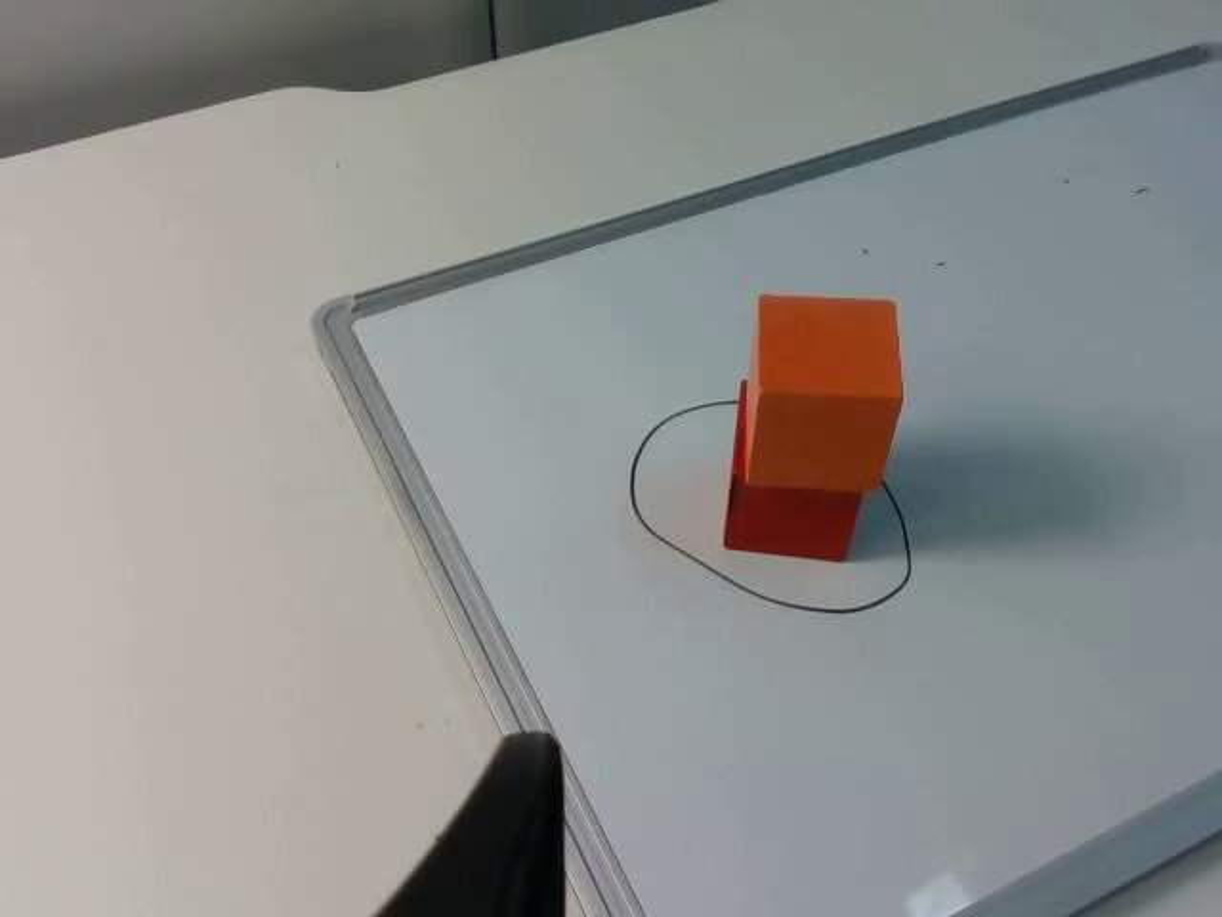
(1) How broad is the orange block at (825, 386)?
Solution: I'd put it at 5.1 centimetres.
